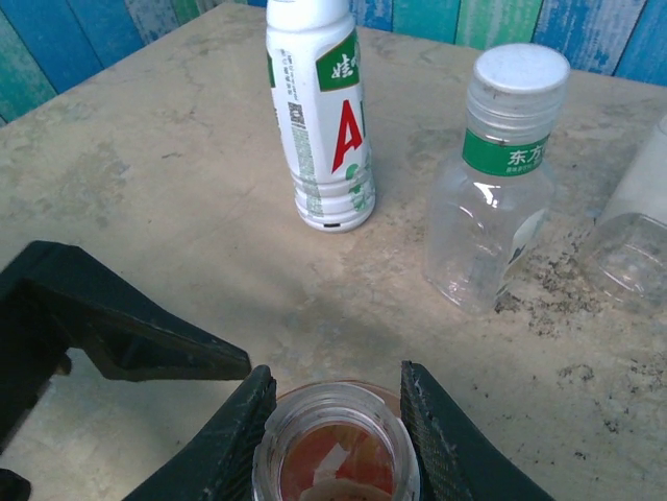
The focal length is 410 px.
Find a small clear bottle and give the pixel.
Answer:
(500, 177)

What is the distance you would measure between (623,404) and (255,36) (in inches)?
24.05

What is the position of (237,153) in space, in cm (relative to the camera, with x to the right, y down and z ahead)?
(-10.0, -9.7, 42.3)

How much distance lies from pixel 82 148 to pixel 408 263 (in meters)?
0.394

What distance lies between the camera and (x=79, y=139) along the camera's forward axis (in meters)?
0.475

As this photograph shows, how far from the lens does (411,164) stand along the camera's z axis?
1.256 feet

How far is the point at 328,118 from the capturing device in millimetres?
254

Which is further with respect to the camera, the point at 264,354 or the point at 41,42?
the point at 41,42

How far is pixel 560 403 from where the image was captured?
23.7 cm

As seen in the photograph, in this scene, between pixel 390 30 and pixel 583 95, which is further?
pixel 390 30

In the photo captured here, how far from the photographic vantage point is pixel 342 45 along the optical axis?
9.02 inches

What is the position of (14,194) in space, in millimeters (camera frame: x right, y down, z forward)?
(-334, -56, 422)

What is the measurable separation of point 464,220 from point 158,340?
0.163m

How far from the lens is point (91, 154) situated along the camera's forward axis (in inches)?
17.76

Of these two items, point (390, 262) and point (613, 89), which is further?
point (613, 89)

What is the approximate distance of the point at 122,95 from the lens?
529 millimetres

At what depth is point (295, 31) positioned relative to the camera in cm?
21.9

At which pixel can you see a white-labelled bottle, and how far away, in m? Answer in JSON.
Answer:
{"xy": [318, 116], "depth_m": 0.251}

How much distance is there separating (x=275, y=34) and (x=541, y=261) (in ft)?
0.779
